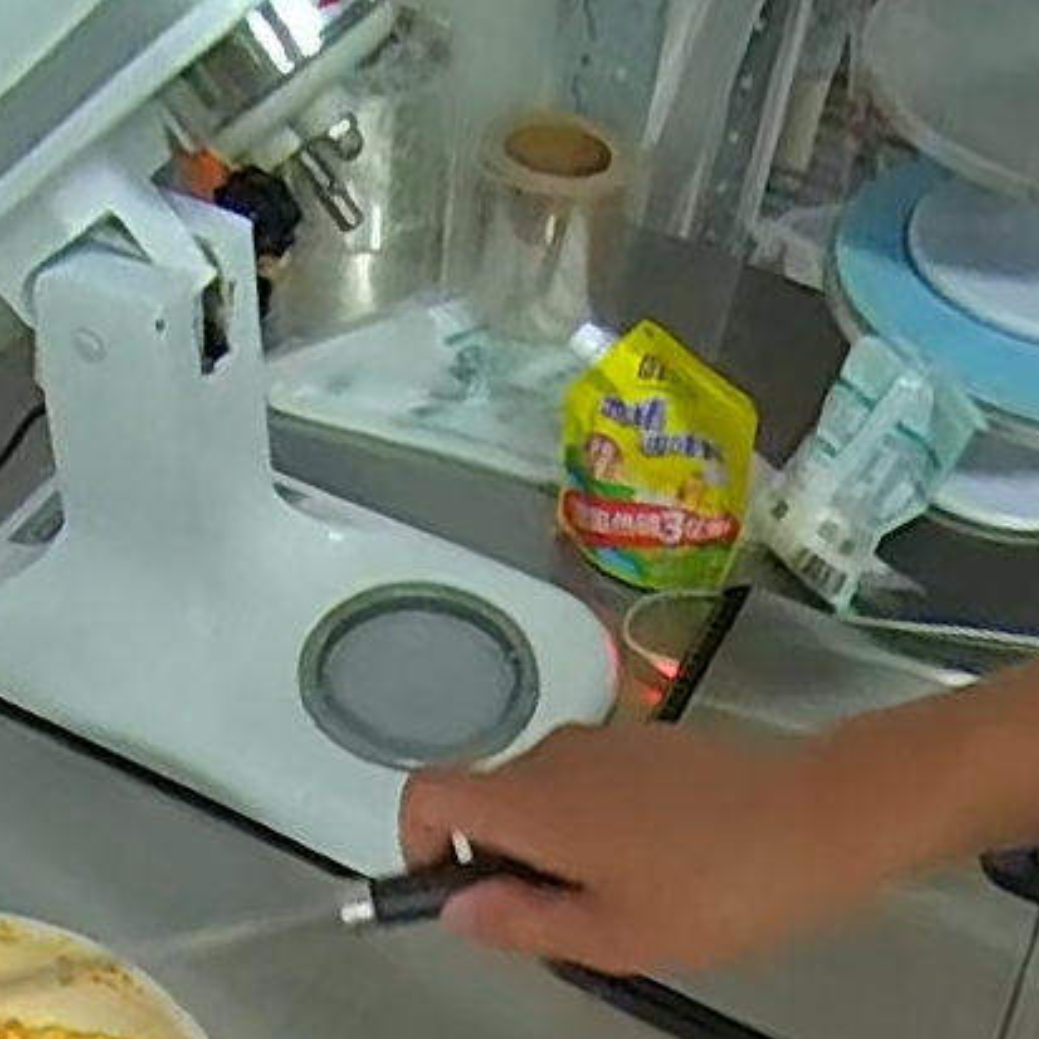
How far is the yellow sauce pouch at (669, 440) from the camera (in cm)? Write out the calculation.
Endpoints: (647, 320), (647, 594)
Physical size ≈ 16.3 cm
Size in pixels = 594 − 320 = 274 px
Focal length ≈ 1490 px
Depth = focal length × physical size / size in pixels = 1490 × 16.3 / 274 = 88.6 cm
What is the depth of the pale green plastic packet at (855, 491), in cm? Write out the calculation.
Endpoints: (927, 367), (797, 582)
Physical size ≈ 15.2 cm
Size in pixels = √((927 − 797)² + (582 − 367)²) = 251 px
Depth = focal length × physical size / size in pixels = 1490 × 15.2 / 251 = 90.2 cm
